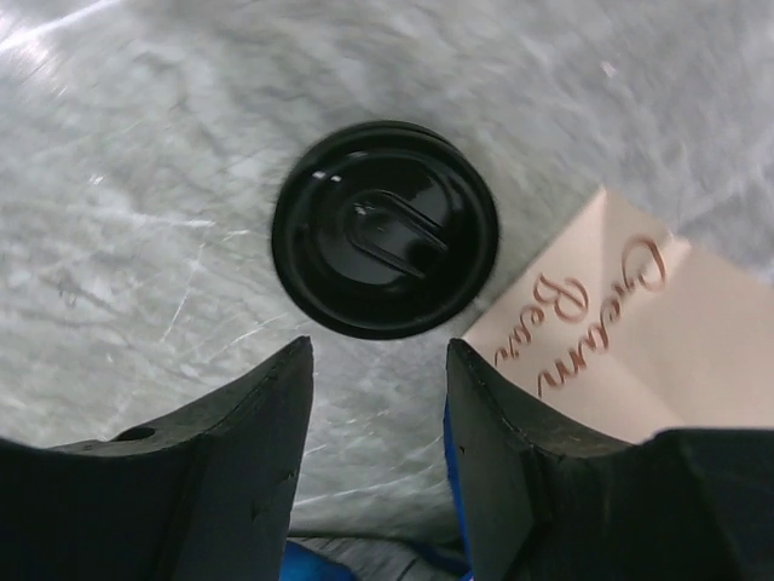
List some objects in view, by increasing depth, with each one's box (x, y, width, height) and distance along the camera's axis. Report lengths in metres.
- beige paper bag: [464, 190, 310, 253]; 0.200 m
- black plastic cup lid: [271, 121, 228, 218]; 0.202 m

